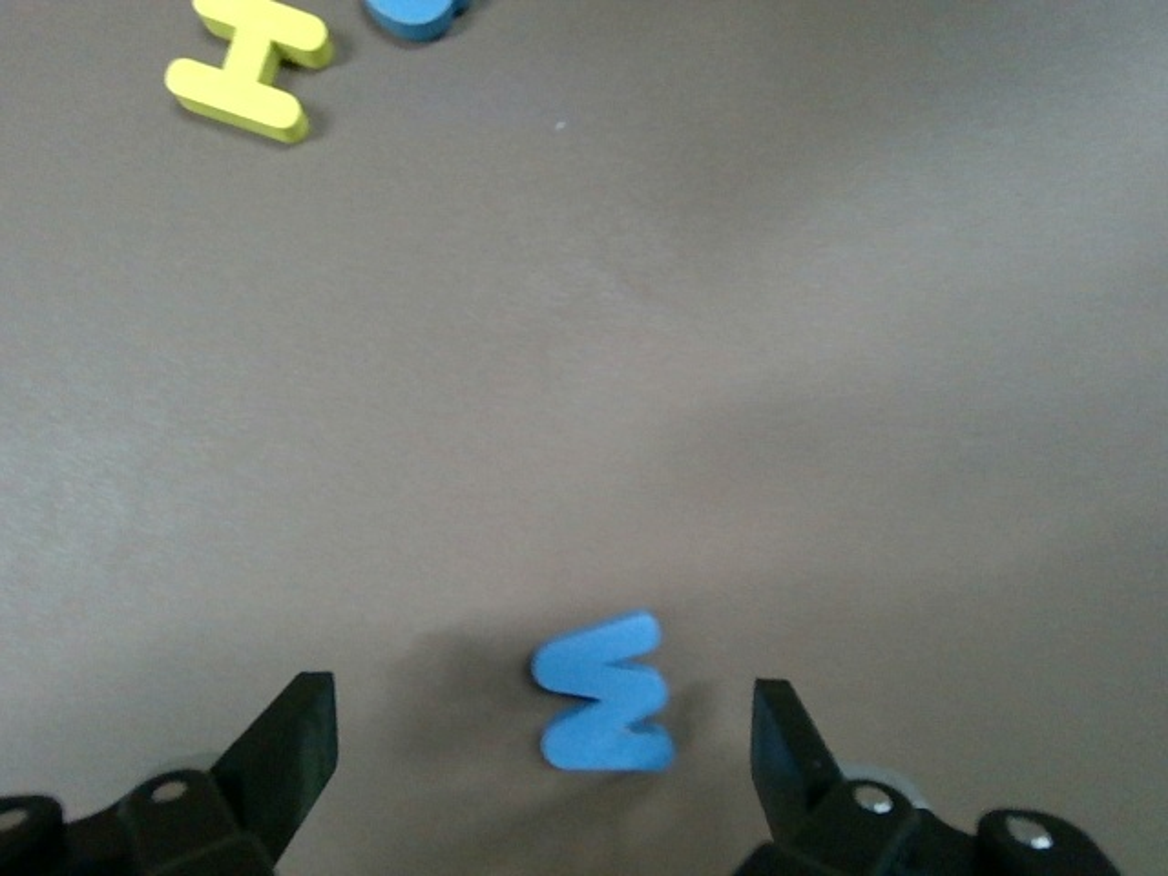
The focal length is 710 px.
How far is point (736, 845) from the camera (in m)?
0.182
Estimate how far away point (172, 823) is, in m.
0.097
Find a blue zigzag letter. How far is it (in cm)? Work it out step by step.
Pixel: (606, 734)
Edge pixels: (593, 627), (610, 768)
Size in pixels = sqrt((610 - 593)**2 + (768 - 627)**2) = 142 px
True size ~ 3.5 cm
Distance from the camera = focal length * true size / size in pixels = 710 * 3.5 / 142 = 17.5 cm
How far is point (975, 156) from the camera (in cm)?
19.4
